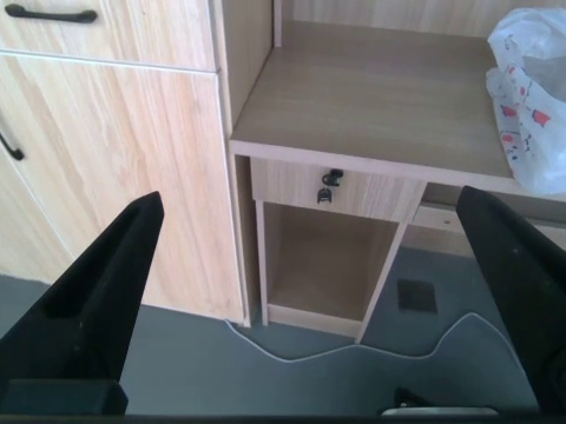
For this image, is the point at (26,206) less than 2 metres away from the camera?
=> Yes.
For this image, is the point at (551,164) less than 0.2 metres away from the camera?
=> No.
For this image, is the point at (10,160) less than 0.4 metres away from the camera?
=> No.
For this image, is the point at (199,337) less than 2.1 metres away from the camera?
=> Yes.
For this image, is the point at (89,128) less than 1 metre away from the camera?
=> Yes.
For this image, is the point at (280,322) less than 0.5 metres away from the camera?
=> No.
Range to the point at (277,226)?
=> 0.882 metres.
